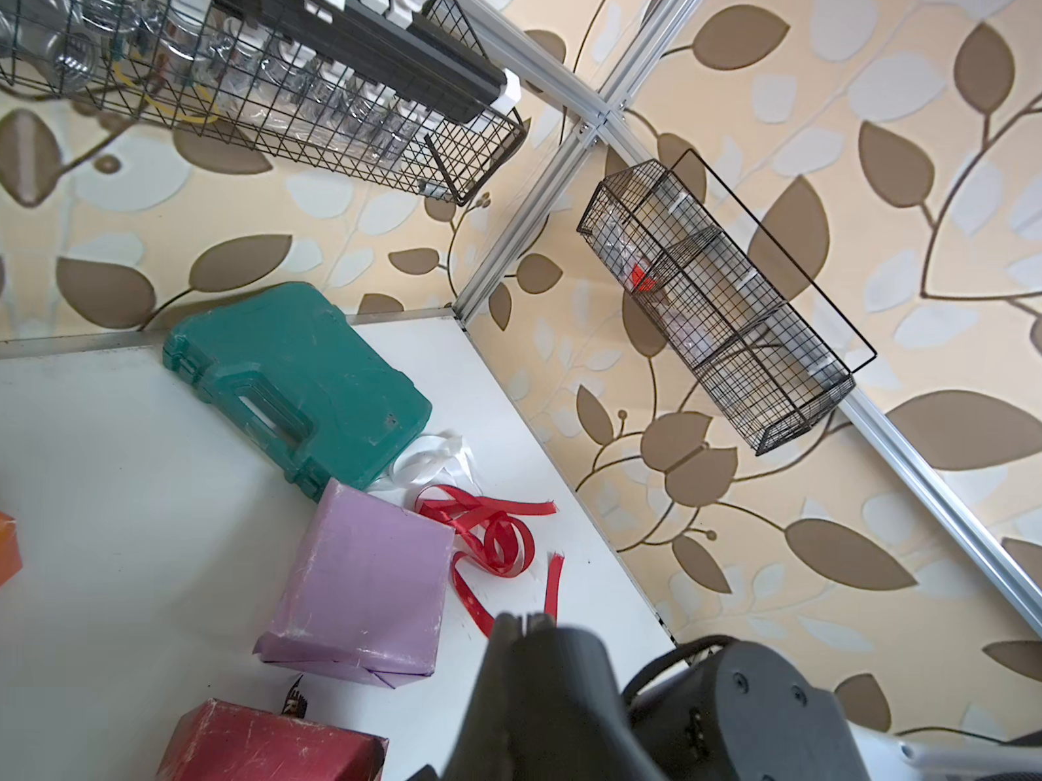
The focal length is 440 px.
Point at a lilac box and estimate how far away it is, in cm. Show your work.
Location: (354, 626)
Endpoints: (293, 568), (439, 627)
Size in the image = sqrt((439 - 293)^2 + (627 - 568)^2) = 157 px
Real size ≈ 13.7 cm
Depth = focal length * real size / size in the image = 440 * 13.7 / 157 = 38.4 cm
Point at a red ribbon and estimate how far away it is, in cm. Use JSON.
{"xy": [468, 512], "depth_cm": 56.4}
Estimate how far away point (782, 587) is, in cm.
67.3
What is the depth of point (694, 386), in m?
0.699
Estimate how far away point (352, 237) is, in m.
0.586
